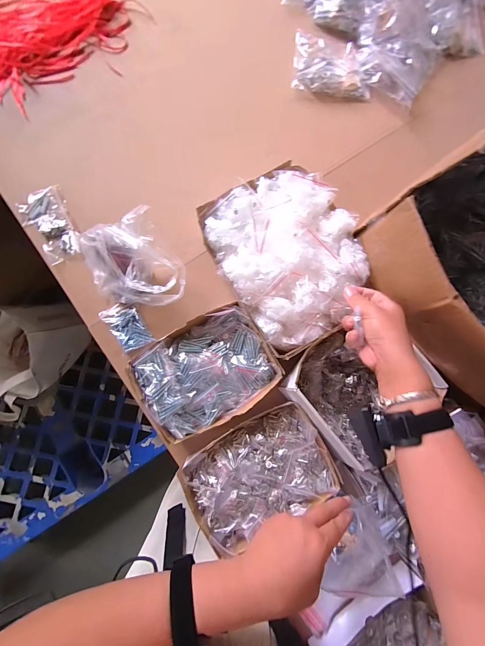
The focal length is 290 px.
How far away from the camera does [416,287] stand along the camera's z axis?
0.400m

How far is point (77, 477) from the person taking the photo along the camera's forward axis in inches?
40.66

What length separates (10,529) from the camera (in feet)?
3.173

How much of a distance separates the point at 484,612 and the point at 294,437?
0.288 metres

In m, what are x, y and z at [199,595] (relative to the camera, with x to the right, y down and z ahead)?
(-0.040, 0.253, 0.269)

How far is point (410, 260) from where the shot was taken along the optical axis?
0.395 metres

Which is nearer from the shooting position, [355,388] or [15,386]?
[355,388]

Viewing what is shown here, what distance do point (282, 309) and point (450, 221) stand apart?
1.032 feet

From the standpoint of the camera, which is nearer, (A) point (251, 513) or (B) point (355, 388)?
(A) point (251, 513)

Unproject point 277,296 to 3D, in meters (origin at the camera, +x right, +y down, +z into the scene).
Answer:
(0.056, -0.042, 0.470)

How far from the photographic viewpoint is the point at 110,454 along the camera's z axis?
103.7 cm

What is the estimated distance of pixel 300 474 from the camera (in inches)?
18.78

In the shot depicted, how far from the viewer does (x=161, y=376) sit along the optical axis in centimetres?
46.9

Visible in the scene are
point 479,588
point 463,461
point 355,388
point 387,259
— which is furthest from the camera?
point 355,388

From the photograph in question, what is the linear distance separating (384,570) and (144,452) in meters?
0.836

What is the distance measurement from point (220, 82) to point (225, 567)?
0.849m

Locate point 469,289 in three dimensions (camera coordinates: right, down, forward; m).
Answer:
(0.368, -0.055, 0.470)

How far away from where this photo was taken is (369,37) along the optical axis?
62.2 centimetres

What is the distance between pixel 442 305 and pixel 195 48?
2.396 ft

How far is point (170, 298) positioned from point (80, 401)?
809mm

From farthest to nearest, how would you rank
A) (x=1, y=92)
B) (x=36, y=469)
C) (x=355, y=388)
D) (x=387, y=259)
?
(x=36, y=469) → (x=1, y=92) → (x=355, y=388) → (x=387, y=259)

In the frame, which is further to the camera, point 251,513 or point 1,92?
point 1,92

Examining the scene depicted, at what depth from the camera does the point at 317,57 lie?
0.599 meters
